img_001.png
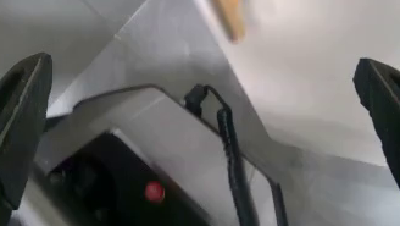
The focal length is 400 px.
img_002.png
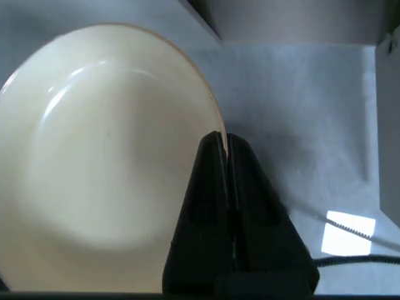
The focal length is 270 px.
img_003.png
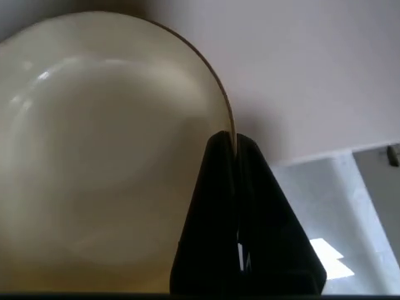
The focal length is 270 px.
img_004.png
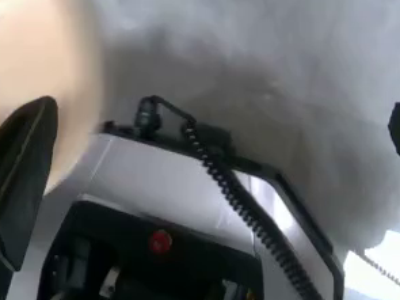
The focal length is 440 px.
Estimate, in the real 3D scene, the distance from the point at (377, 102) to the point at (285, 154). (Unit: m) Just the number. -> 0.172
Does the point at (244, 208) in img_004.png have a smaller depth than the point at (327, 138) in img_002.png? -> Yes
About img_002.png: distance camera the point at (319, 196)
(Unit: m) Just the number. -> 0.846
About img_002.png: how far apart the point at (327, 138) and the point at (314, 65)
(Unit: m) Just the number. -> 0.226
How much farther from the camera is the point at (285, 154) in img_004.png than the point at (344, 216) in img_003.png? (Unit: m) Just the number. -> 0.219
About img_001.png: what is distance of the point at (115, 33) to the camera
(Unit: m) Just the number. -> 0.976
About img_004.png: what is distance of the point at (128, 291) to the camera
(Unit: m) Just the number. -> 0.618
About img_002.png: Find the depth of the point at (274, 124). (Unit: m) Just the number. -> 0.873
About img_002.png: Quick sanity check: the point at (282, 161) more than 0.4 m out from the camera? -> Yes
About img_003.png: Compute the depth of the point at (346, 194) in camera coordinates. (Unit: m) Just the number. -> 0.556
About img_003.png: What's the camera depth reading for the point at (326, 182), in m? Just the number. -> 0.563
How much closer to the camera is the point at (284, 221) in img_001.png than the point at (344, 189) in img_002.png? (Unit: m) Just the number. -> 0.273
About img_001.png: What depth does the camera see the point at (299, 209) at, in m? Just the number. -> 0.755
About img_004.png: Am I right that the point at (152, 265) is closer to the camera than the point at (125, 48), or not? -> Yes
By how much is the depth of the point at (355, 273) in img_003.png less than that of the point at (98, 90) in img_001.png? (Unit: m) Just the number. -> 0.400
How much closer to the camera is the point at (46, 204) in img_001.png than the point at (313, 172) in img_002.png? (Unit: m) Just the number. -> 0.454
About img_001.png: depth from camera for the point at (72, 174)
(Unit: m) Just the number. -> 0.636
